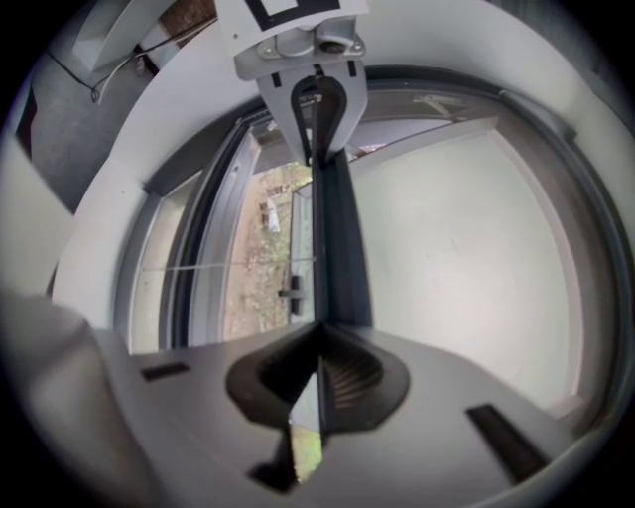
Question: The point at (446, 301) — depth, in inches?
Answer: Approx. 10 in.

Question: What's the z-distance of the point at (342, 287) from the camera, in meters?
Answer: Approx. 0.12 m.

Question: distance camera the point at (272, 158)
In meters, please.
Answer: Approx. 0.49 m.

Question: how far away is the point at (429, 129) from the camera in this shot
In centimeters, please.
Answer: Approx. 31 cm.

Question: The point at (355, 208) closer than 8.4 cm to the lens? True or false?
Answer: False.

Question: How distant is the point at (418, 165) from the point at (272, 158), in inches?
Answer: Approx. 19 in.

